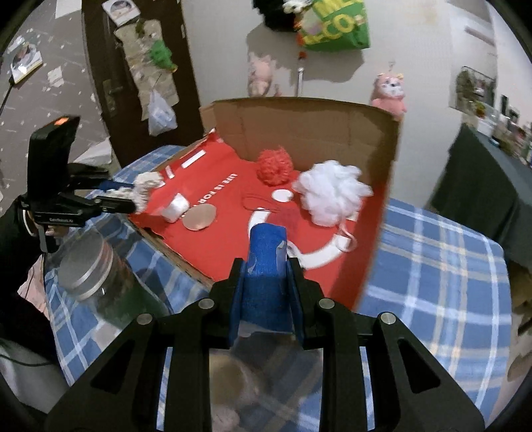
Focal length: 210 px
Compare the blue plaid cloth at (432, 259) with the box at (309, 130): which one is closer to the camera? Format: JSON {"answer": "blue plaid cloth"}
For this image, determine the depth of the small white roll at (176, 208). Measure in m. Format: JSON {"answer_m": 0.314}
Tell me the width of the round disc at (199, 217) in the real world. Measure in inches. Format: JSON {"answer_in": 2.3}
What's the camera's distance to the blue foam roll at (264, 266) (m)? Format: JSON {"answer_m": 0.115}
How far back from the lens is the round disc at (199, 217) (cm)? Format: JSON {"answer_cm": 30.1}
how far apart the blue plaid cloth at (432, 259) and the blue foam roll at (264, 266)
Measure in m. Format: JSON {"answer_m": 0.239}
